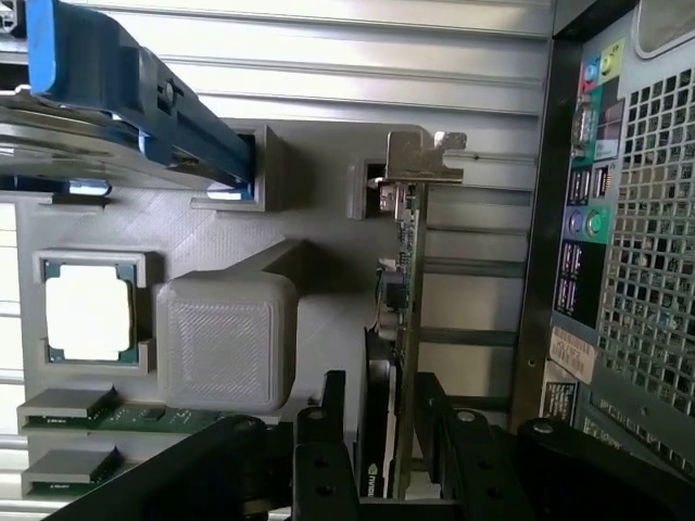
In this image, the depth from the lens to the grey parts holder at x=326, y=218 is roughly 22.6 cm.
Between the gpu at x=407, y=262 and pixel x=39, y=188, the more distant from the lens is pixel x=39, y=188.
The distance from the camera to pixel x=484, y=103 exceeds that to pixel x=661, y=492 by 15.0 cm.
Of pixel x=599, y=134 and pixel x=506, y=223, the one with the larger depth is pixel x=506, y=223.
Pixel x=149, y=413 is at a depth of 22.6 cm.
